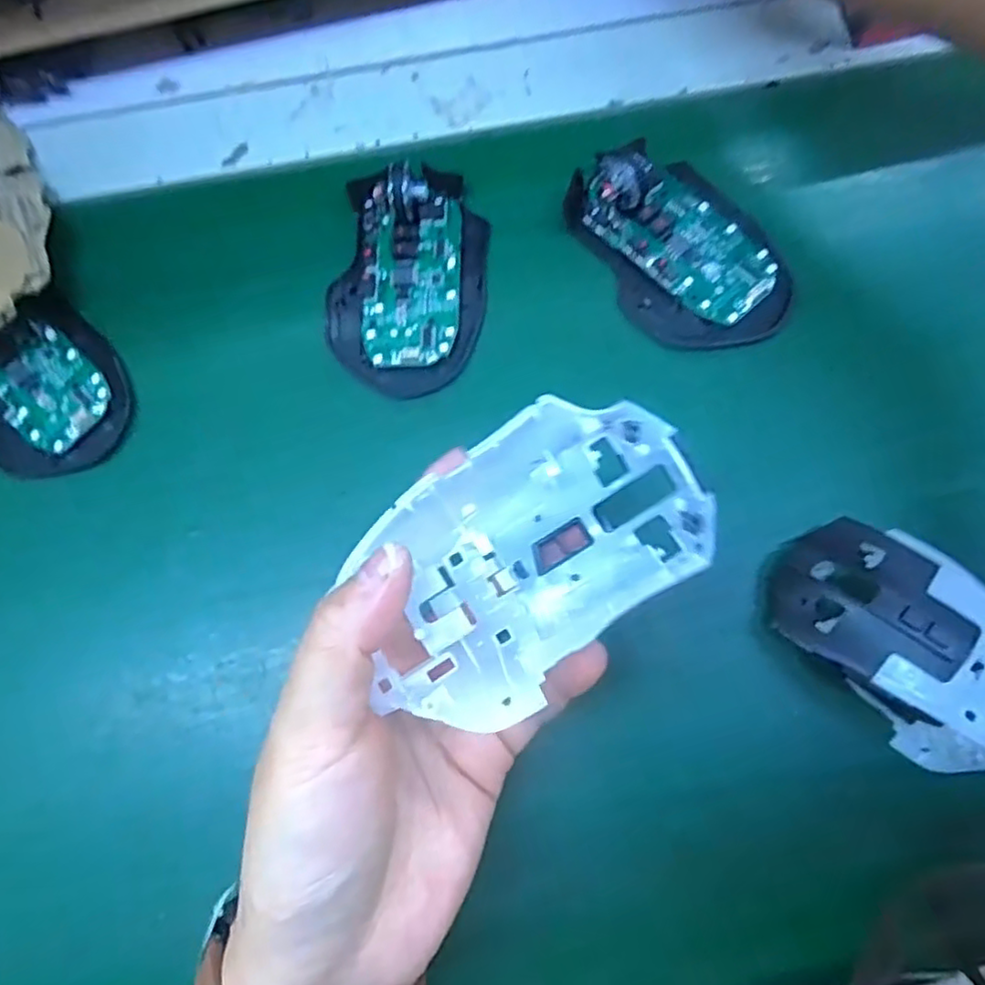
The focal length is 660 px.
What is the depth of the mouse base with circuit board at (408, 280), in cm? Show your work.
Opposite edges: (408, 160), (408, 399)
Actual size ~ 11.3 cm
Apparent size = 399 - 160 = 239 px
Depth = focal length * actual size / apparent size = 660 * 11.3 / 239 = 31.2 cm
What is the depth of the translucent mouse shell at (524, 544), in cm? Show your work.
Opposite edges: (370, 696), (676, 432)
Actual size ~ 12.2 cm
Apparent size = sqrt((676 - 370)**2 + (696 - 432)**2) = 404 px
Depth = focal length * actual size / apparent size = 660 * 12.2 / 404 = 19.9 cm
